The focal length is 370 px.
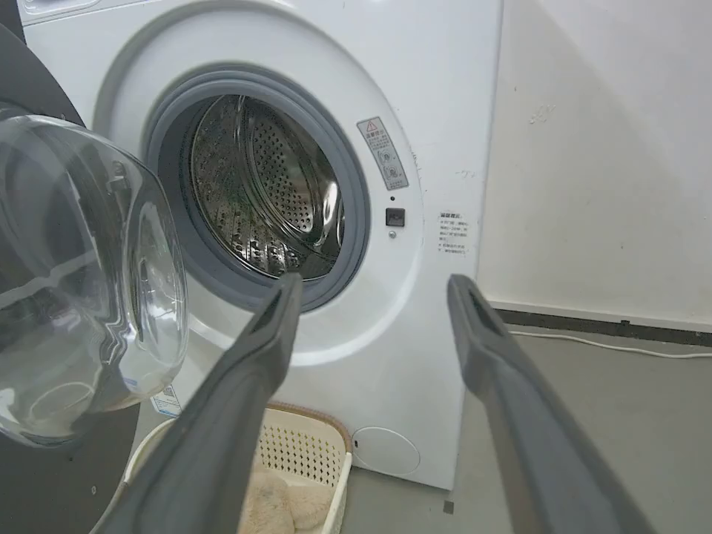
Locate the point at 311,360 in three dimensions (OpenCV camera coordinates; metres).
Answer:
(-0.068, 0.140, 0.552)

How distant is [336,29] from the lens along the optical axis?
342 millimetres

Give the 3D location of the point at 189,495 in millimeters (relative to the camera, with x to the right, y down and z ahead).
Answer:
(-26, 35, 56)

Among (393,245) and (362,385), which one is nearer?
(393,245)

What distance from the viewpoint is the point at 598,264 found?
2.859 ft

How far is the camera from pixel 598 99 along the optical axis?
728 millimetres

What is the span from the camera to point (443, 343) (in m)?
0.456

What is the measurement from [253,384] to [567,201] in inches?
36.64

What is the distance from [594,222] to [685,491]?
550 millimetres

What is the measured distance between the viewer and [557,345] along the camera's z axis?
3.046 feet

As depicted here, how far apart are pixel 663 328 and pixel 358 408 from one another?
836 millimetres

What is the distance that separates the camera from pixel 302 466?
0.619 meters

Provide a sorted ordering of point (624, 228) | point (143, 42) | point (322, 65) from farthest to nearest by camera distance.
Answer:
point (624, 228)
point (143, 42)
point (322, 65)

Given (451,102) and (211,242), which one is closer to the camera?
(451,102)

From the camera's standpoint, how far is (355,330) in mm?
513

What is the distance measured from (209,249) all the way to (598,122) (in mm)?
820

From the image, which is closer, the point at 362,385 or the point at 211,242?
the point at 362,385

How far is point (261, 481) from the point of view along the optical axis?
532 mm

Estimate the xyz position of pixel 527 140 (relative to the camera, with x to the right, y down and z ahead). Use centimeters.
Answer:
(38.5, -28.5, 80.3)

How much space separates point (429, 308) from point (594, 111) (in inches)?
24.98

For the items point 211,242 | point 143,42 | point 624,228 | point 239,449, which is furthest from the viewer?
point 624,228

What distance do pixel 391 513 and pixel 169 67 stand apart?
2.372 ft

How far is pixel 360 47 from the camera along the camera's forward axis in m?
0.342
